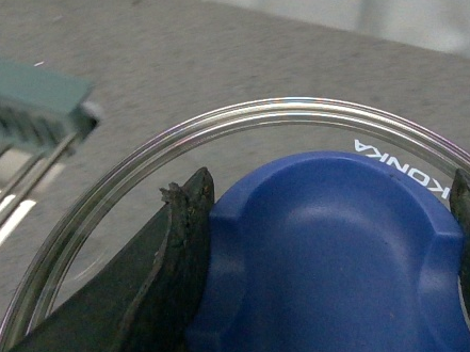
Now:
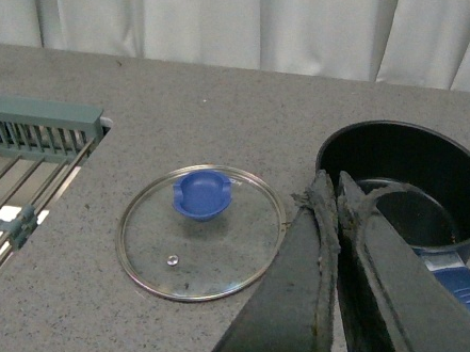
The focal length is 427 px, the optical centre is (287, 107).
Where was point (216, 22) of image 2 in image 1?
out of view
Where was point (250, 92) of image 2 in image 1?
[341, 76]
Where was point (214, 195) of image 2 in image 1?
out of view
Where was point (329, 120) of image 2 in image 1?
out of view
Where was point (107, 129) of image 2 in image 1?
[94, 122]
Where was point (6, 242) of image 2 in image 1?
out of view
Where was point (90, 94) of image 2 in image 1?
[78, 52]
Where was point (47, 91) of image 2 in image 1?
[15, 39]
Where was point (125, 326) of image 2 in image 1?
out of view
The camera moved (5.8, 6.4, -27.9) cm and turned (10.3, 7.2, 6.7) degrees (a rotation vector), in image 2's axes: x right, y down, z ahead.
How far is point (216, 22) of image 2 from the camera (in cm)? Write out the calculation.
Match in image 1: out of view, so can't triangulate
Depth ≈ 68.8 cm
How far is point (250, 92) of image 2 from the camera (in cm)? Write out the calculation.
Match in image 1: (341, 76)
Lens distortion: small
Corrected for the turn = (341, 76) rotated by (-10.3, -7.2, -6.7) degrees = (288, 150)
Disparity in y = 150 − 92 = 58 px
Pixels from centre = 150 − 107 = 43 px
Depth = (focal length × move down − pixels from centre × move ahead) ÷ disparity = (427 × 6.4 − 43 × (-27.9)) ÷ 58 = (2732.8 − (-1199.7)) ÷ 58 = 3932.5 ÷ 58 = 67.8 cm
